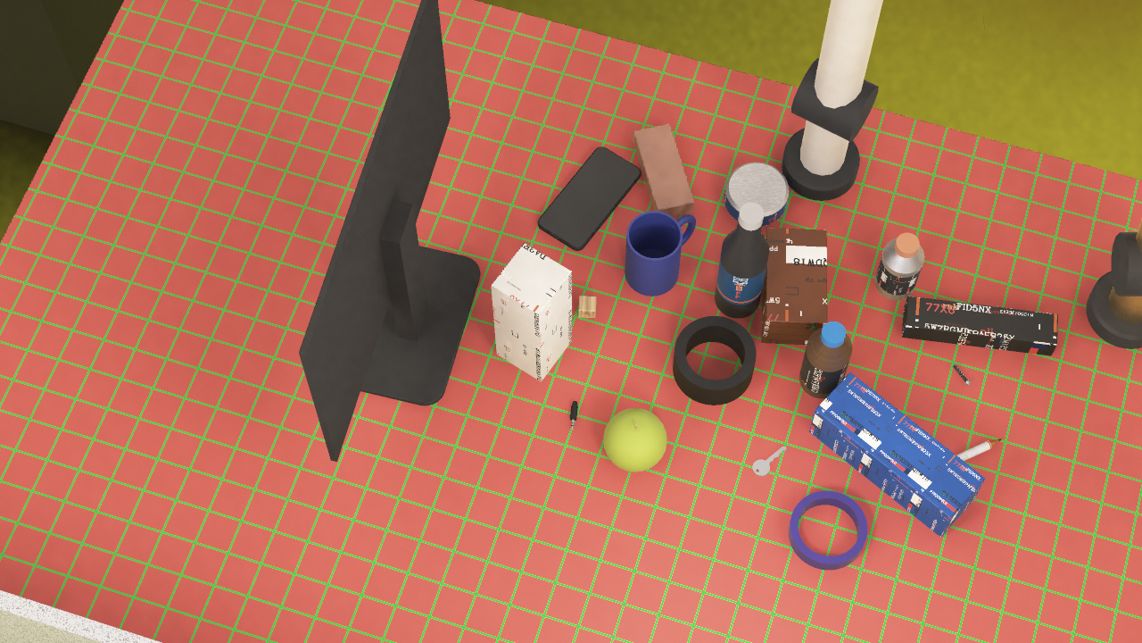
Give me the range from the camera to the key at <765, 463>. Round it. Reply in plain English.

It's 2.5 metres away.

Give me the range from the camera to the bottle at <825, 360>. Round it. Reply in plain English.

It's 2.4 metres away.

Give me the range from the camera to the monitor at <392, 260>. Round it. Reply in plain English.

It's 2.3 metres away.

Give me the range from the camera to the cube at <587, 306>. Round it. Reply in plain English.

It's 2.6 metres away.

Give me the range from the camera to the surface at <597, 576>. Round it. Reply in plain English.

It's 2.4 metres away.

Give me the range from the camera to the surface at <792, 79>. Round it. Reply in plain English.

It's 3.6 metres away.

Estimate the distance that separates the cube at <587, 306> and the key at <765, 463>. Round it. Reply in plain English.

I get 0.3 metres.

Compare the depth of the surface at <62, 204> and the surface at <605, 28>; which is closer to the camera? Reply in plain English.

The surface at <62, 204> sits closer.

